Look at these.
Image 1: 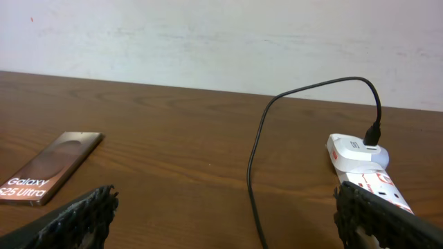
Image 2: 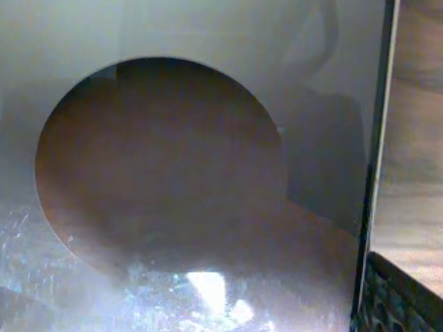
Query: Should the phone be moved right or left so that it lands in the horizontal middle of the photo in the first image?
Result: Right
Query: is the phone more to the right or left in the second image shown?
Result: Left
